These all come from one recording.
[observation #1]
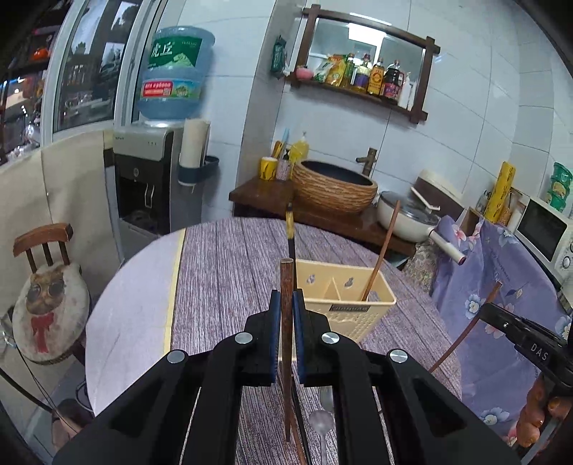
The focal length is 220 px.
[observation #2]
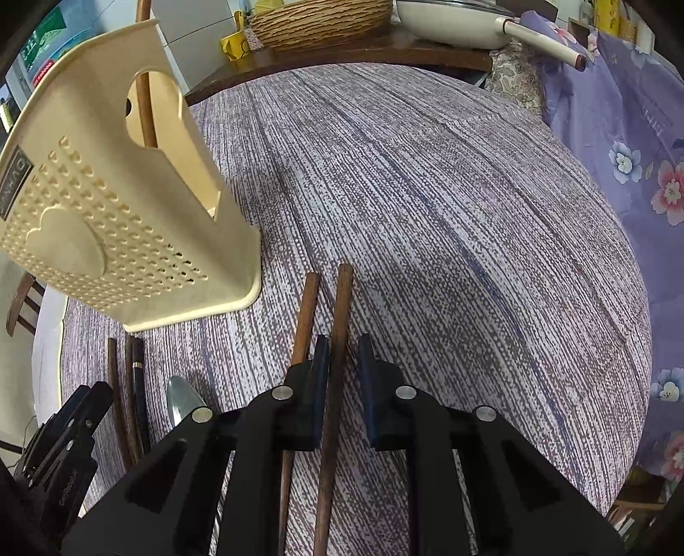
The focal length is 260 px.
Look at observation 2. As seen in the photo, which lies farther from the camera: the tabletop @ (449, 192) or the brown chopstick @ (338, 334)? The tabletop.
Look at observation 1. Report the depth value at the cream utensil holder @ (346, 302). Roughly 23.9 centimeters.
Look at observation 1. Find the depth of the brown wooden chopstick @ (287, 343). It's roughly 12.1 centimeters from the lens.
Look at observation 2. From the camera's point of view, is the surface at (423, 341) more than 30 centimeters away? no
